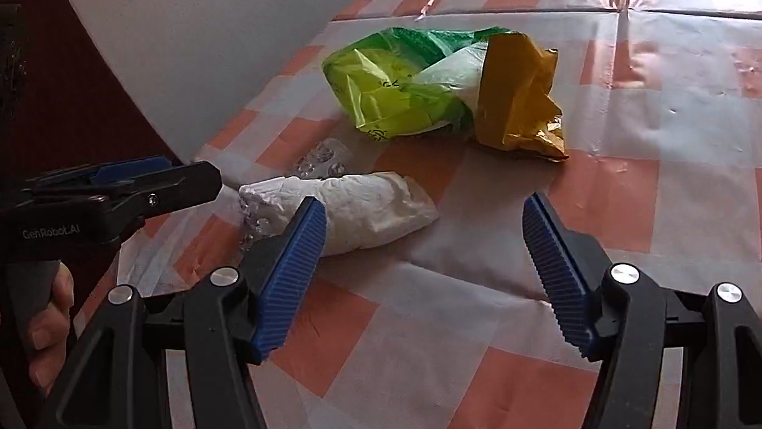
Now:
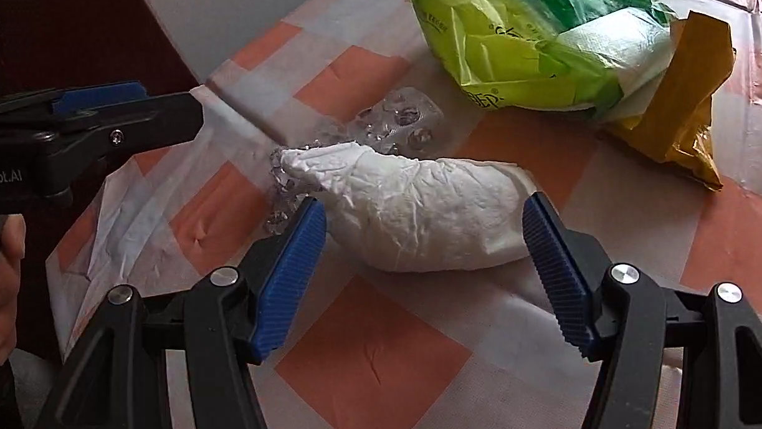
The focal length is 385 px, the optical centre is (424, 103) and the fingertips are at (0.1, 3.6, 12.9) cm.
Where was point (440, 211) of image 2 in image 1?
[338, 206]
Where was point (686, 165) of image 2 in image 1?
[531, 148]
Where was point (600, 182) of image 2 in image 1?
[470, 175]
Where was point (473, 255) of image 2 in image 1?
[365, 233]
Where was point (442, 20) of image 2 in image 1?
[342, 86]
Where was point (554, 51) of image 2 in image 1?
[410, 89]
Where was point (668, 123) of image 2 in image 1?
[502, 120]
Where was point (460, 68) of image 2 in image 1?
[356, 116]
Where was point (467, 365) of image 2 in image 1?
[376, 314]
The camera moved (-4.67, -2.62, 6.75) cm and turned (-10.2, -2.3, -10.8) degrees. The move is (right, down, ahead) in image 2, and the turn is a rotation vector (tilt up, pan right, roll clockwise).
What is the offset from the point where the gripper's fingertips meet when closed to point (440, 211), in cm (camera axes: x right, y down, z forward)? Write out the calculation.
Same point in image 1: (338, 206)
Lens distortion: too large to triangulate
Estimated depth ≈ 12.4 cm
Right of the camera = (x - centre x) × depth / focal length = (440 - 424) × 12.4 / 385 = 0.5 cm
Down from the camera = (y - centre y) × depth / focal length = (211 - 103) × 12.4 / 385 = 3.5 cm
Offset = (right, down, depth) - fingertips = (0.5, 3.5, 12.4) - (0.1, 3.6, 12.9) = (0.4, -0.1, -0.5) cm
Between the fingers? yes
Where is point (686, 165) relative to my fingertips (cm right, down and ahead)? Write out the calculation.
Same point in image 1: (531, 148)
Lens distortion: too large to triangulate
Estimated depth ≈ 13.0 cm
Right of the camera ≈ 10.8 cm
Down from the camera ≈ 2.6 cm
Offset = (right, down, depth) - fingertips = (10.8, 2.6, 13.0) - (0.1, 3.6, 12.9) = (10.7, -1.0, 0.1) cm
Between the fingers? no
